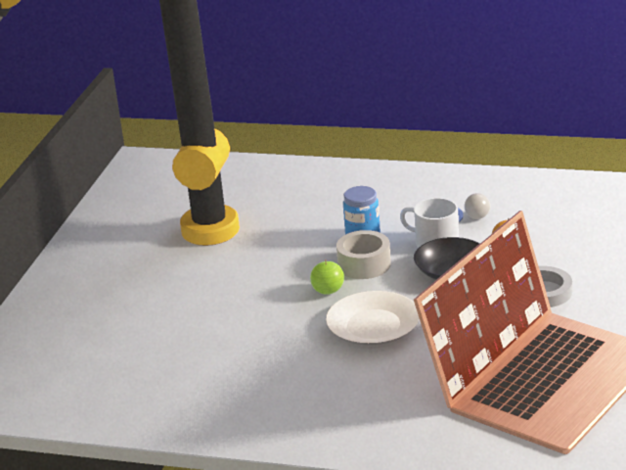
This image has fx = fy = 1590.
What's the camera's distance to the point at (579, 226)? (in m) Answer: 3.15 m
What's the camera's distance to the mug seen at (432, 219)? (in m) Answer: 3.07 m
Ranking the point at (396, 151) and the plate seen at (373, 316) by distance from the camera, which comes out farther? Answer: the point at (396, 151)
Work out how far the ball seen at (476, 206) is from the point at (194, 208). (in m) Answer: 0.57 m
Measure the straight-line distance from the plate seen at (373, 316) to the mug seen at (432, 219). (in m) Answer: 0.26 m
